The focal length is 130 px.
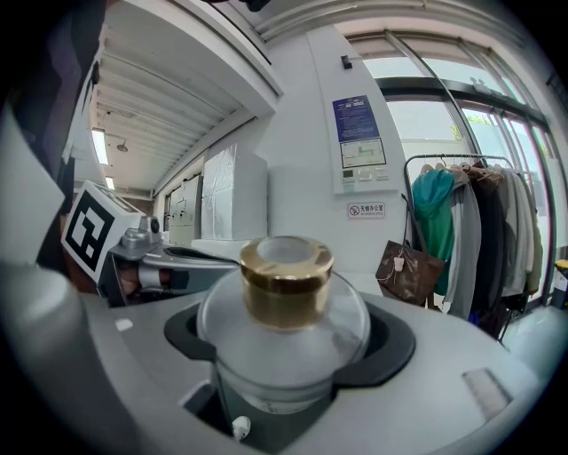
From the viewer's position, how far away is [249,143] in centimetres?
136.3

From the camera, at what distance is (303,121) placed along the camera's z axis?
3.436ft

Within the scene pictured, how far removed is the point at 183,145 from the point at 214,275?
295.5 cm

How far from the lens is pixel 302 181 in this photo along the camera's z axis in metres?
1.033

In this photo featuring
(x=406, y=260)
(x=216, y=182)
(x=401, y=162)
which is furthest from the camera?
(x=216, y=182)

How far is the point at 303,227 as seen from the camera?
1014 mm

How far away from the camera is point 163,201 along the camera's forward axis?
3.203 m

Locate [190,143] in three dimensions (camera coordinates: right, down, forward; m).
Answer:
(-1.722, -1.475, 1.904)

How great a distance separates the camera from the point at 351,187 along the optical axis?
32.08 inches

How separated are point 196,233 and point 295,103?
1.573 meters

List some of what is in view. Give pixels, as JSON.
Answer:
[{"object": "round clear-glass bottle", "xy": [282, 329]}]

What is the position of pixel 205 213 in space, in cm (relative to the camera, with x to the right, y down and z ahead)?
(-62.4, -8.8, 95.2)

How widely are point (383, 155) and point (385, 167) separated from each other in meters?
0.092

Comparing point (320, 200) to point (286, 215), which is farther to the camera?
point (286, 215)

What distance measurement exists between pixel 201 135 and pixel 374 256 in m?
2.781

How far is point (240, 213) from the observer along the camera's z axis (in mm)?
869

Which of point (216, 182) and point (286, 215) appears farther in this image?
point (286, 215)

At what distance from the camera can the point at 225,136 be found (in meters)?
1.628
